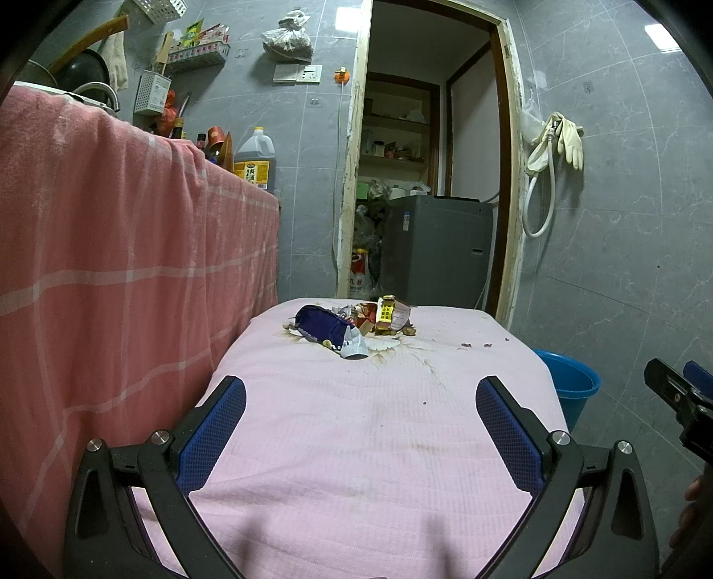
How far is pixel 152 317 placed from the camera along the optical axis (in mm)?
204

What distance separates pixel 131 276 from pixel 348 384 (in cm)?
23.4

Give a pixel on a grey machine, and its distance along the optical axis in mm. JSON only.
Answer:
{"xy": [439, 250], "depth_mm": 1337}

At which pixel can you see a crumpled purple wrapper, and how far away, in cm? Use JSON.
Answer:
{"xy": [319, 328], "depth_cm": 36.8}

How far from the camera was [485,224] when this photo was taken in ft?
4.473

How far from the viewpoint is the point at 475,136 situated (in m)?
1.496

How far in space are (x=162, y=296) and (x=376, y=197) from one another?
6.357 feet

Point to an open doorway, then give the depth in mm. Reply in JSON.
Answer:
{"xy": [428, 178], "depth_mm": 2077}

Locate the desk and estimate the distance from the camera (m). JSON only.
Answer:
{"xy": [357, 446], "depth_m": 0.196}

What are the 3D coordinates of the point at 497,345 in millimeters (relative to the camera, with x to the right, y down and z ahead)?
(216, 70, 381)

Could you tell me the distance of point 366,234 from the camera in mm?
1911

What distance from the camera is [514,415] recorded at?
0.078m

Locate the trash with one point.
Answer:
(352, 323)

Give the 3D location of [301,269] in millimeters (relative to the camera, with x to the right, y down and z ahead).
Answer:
(-194, -103, 915)

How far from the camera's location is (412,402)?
25.0 cm

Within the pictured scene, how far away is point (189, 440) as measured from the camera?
6.4cm

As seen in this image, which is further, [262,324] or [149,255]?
[262,324]

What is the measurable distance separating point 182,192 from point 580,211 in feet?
3.792

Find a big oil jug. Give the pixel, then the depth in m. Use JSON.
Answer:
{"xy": [255, 161], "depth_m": 0.720}

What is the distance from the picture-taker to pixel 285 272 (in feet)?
2.977

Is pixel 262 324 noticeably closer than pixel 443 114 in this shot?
Yes

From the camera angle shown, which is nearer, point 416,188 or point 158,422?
point 158,422

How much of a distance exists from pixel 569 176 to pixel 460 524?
118.6 centimetres
